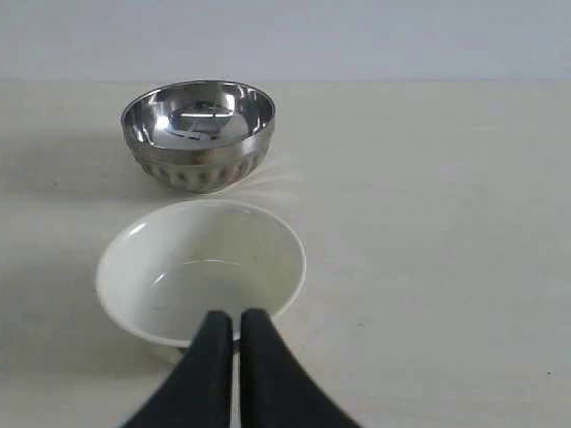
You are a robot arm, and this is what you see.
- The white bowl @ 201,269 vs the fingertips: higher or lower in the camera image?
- higher
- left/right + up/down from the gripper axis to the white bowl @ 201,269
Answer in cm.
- left by 2.5 cm; down by 10.1 cm
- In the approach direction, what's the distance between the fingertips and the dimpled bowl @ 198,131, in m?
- 0.391 m
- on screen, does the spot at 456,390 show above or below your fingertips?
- below
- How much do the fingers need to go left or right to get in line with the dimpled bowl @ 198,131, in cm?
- left by 3.5 cm
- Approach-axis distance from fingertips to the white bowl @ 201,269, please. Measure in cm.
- 23.6 cm
